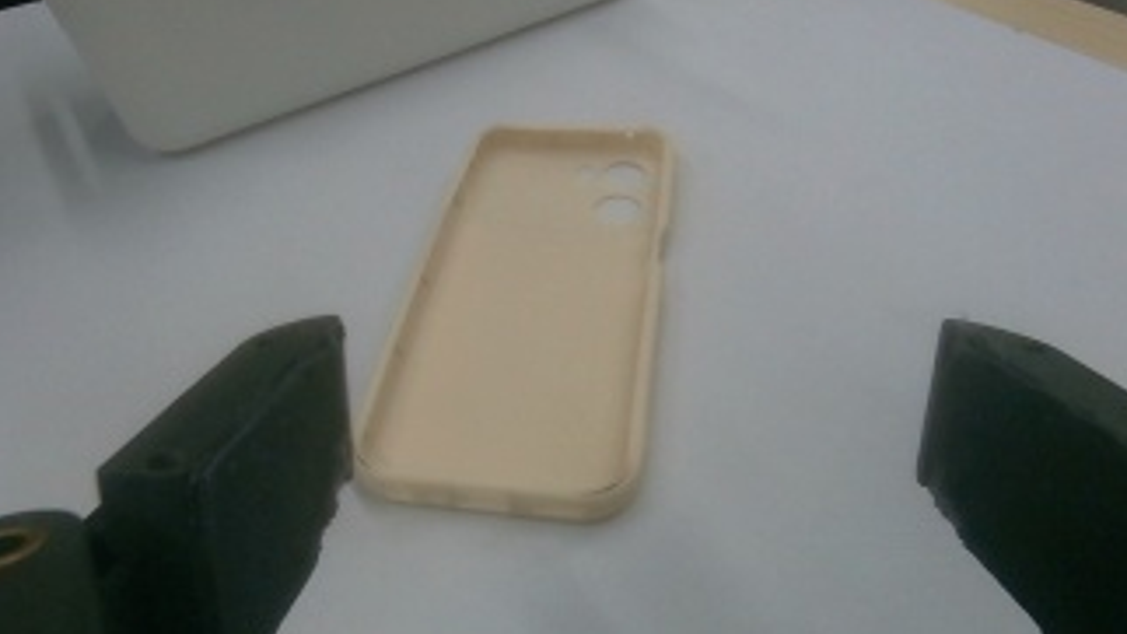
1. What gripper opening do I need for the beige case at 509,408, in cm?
8.3 cm
